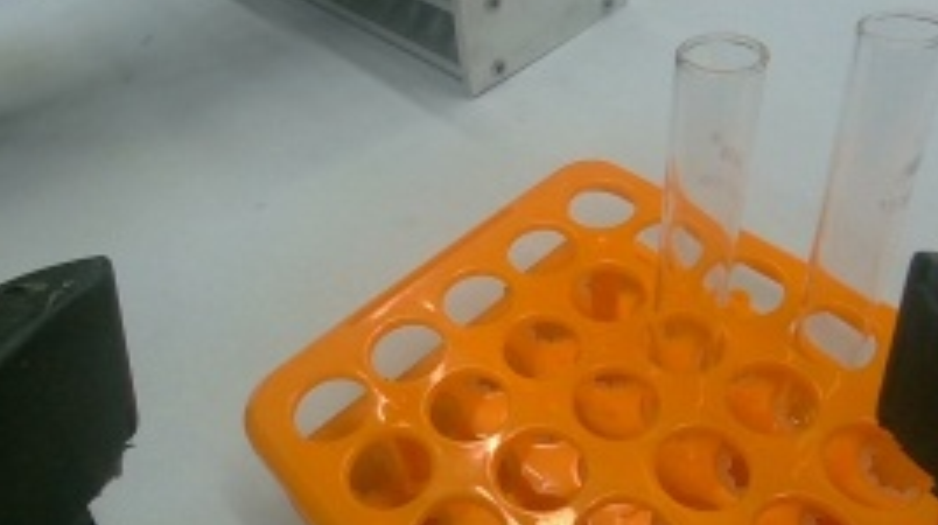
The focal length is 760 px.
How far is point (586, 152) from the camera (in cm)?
29.8
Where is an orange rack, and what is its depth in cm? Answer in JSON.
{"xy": [635, 523], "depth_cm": 14.7}
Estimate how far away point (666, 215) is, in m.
0.152
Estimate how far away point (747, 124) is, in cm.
13.1
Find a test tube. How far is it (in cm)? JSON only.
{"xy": [901, 40], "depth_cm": 12.1}
